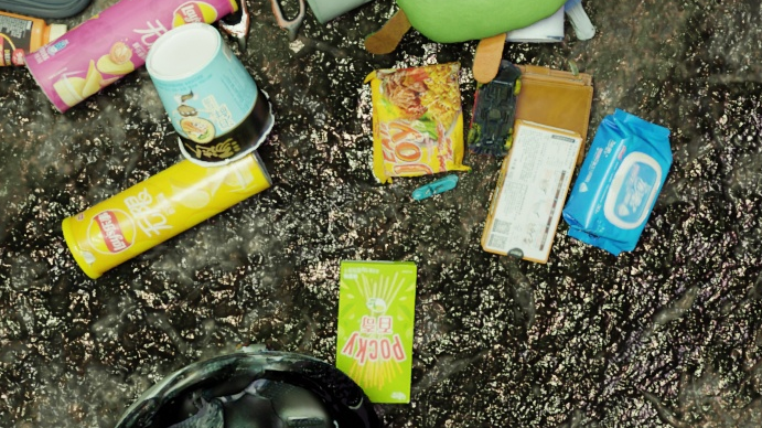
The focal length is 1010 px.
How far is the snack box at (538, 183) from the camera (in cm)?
113.2
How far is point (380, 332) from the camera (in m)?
1.117
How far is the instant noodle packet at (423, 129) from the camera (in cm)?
112.2
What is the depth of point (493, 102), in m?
1.093
